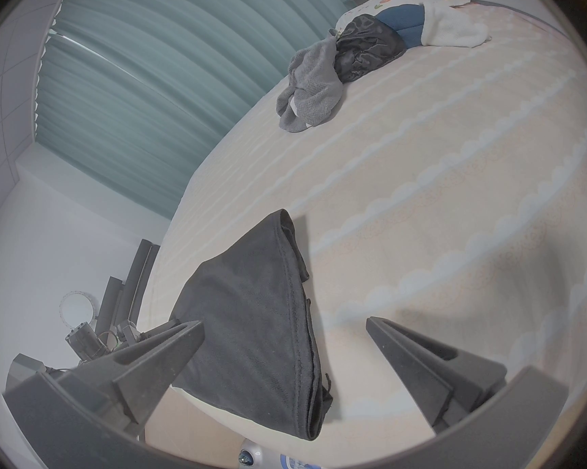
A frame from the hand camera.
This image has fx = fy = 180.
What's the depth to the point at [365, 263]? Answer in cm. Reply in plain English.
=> Somewhere near 14.6 centimeters.
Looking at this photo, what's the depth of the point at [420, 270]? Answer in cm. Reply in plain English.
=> Close to 11.4 centimeters.
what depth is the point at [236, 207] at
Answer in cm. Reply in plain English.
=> About 37.0 centimeters from the camera.
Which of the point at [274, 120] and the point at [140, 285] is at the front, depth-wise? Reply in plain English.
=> Should be the point at [274, 120].
